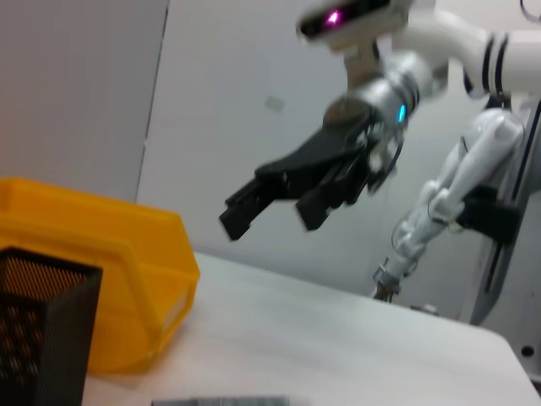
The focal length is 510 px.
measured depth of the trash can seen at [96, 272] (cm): 36
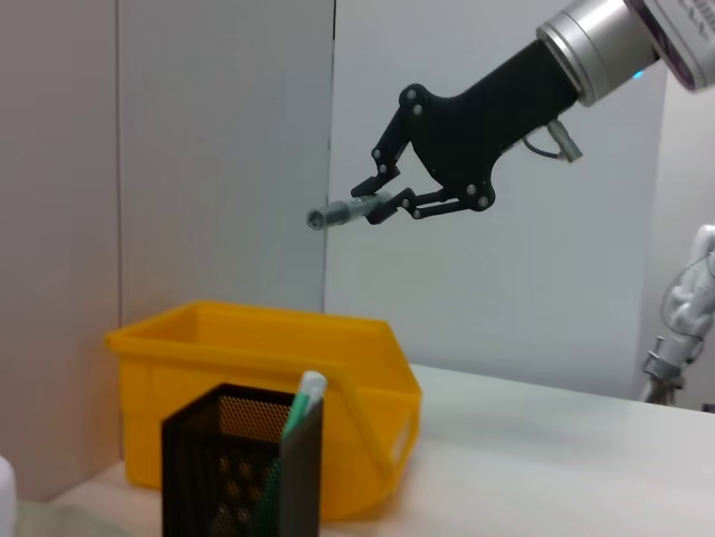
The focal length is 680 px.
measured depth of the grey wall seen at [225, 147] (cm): 68
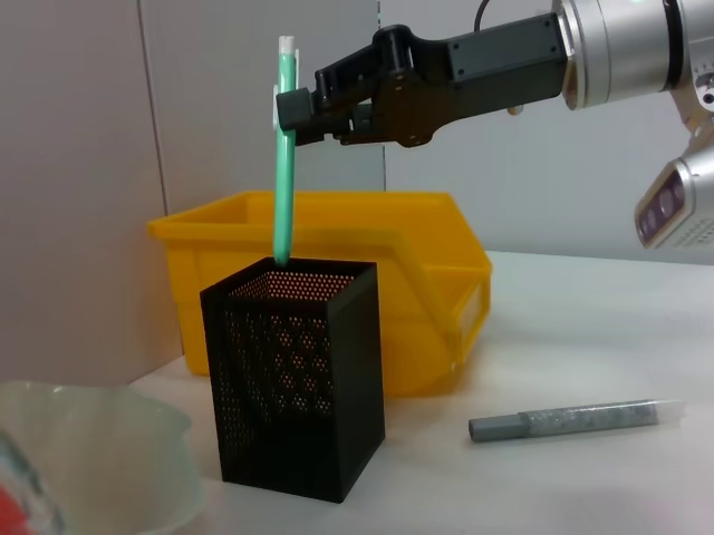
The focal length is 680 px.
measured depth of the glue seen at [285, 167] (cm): 37
